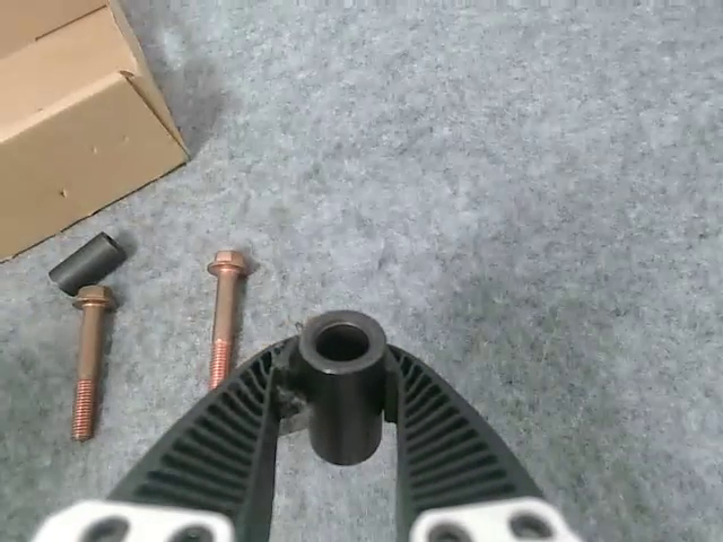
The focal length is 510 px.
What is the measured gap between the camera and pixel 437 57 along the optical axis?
0.305 metres

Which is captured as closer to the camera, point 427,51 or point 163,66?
point 427,51

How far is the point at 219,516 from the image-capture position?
0.250 feet

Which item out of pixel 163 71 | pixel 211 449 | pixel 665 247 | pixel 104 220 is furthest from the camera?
pixel 163 71

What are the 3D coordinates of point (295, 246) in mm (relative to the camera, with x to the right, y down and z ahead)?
(-31, -9, 265)

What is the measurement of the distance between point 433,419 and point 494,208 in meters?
0.174

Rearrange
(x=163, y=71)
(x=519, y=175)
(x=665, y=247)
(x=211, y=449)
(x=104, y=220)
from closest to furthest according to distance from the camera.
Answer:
(x=211, y=449) < (x=665, y=247) < (x=519, y=175) < (x=104, y=220) < (x=163, y=71)

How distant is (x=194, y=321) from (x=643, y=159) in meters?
0.234

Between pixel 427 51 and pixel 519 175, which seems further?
pixel 427 51

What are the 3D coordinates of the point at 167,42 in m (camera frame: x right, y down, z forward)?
(-0.131, -0.154, 0.358)

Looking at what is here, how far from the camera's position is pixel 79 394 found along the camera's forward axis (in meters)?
0.239

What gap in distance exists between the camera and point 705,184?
0.240 metres

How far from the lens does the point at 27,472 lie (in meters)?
0.236

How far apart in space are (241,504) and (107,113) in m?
0.229

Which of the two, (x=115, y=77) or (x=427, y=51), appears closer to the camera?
(x=115, y=77)

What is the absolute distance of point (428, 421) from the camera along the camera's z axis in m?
0.099

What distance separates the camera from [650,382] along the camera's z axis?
208mm

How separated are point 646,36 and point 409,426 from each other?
0.284 metres

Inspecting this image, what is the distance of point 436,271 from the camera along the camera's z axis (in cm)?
24.5

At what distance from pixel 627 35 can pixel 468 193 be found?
13.4cm

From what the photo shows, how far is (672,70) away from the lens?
0.271m

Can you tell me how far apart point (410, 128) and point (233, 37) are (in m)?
0.150

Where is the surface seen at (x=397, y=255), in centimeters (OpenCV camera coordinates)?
(2.0, -0.4, 25.2)
